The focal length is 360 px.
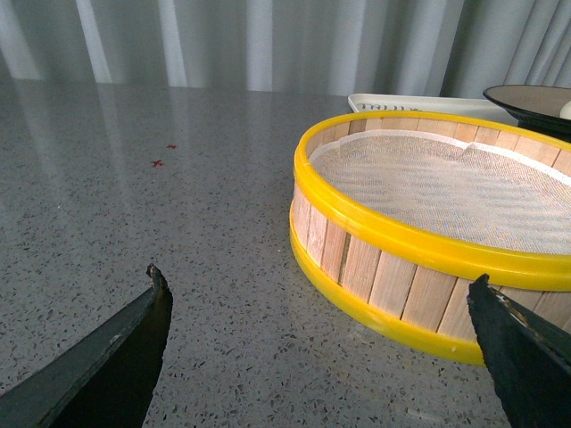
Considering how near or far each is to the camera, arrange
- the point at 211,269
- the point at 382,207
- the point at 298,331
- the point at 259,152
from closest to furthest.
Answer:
the point at 298,331
the point at 211,269
the point at 382,207
the point at 259,152

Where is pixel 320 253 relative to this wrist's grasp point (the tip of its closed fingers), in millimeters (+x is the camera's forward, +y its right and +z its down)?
(106, 12, -1)

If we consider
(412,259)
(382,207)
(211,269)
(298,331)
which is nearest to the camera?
(412,259)

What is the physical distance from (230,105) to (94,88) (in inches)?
11.04

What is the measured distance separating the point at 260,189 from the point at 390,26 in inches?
18.82

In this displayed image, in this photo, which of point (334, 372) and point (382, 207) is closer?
point (334, 372)

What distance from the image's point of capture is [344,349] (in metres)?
0.185

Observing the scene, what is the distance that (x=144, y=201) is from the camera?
30.3 cm

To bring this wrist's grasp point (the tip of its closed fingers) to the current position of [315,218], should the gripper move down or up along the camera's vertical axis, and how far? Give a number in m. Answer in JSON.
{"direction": "up", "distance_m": 0.022}

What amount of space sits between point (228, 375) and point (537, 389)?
129 mm

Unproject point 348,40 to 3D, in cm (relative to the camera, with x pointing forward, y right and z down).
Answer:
(62.3, 11.1, -31.5)

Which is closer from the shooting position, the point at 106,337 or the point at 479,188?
the point at 106,337

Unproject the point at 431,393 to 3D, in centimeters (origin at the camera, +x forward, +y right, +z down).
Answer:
(16.6, 6.9, 8.2)

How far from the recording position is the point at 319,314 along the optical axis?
0.205m

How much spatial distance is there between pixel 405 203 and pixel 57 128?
44.0 cm

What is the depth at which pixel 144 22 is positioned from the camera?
625mm

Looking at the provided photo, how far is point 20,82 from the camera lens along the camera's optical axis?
67.9 centimetres

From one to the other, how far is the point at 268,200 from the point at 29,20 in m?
0.623

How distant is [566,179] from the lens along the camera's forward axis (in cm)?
27.6

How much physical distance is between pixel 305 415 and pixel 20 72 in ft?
2.621

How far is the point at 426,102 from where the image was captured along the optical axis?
2.078ft

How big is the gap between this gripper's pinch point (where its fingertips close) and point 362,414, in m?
0.089

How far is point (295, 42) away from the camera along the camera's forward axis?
2.072 ft

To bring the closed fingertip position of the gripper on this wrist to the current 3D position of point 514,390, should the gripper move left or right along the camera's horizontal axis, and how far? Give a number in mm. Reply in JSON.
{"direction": "right", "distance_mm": 45}

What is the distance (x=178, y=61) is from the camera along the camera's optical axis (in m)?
0.641

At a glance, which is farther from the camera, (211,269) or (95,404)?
(211,269)

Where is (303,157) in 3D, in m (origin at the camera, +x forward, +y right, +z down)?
(0.228, 0.012, -0.040)
